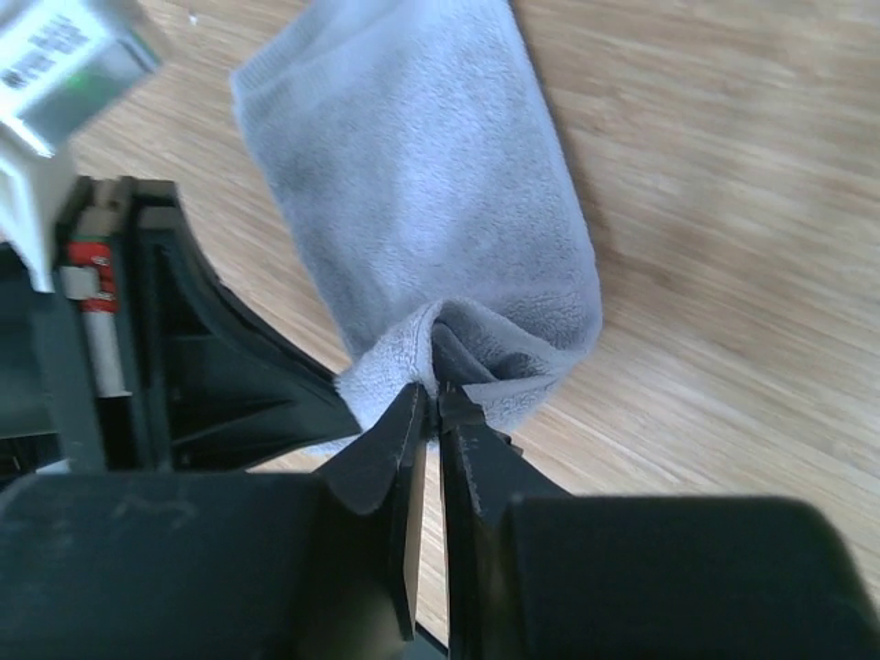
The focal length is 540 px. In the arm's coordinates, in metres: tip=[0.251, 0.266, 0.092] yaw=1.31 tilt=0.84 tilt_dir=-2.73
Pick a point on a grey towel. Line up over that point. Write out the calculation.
Grey towel: pixel (413, 179)
Where the gripper would land: (494, 362)
Offset right in the picture ≈ -0.059 m
Offset up in the picture ≈ 0.060 m
Picture right, in the arm's axes = (cos(yaw), sin(yaw)) = (cos(1.31), sin(1.31)) = (0.258, 0.966)
Picture up, in the arm's axes = (-sin(yaw), cos(yaw)) = (-0.966, 0.258)
Move = offset right × picture right + offset up × picture up = -0.059 × (0.258, 0.966) + 0.060 × (-0.966, 0.258) = (-0.073, -0.042) m
Goal = tip + move = (0.251, 0.266) + (-0.073, -0.042) = (0.178, 0.224) m
Distance to move = √((-0.073)² + (-0.042)²) = 0.084 m
Lined up before moving (within 0.02 m)? 0.084 ≥ 0.02, so no
